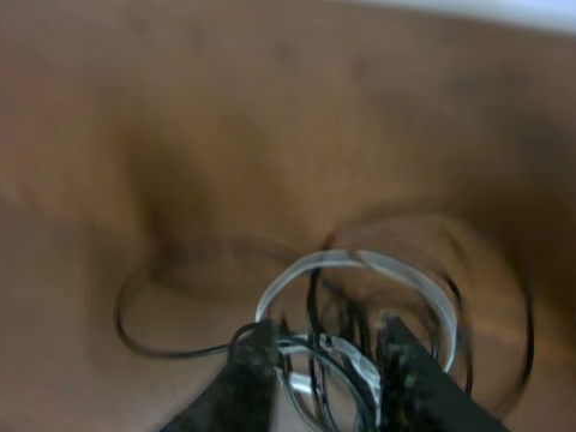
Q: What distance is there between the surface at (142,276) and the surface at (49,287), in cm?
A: 9.5
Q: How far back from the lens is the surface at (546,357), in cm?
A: 30.6
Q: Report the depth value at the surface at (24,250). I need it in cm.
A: 41.7
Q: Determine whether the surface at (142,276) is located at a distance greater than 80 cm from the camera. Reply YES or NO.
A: NO.
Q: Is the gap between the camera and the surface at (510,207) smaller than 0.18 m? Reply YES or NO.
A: NO.
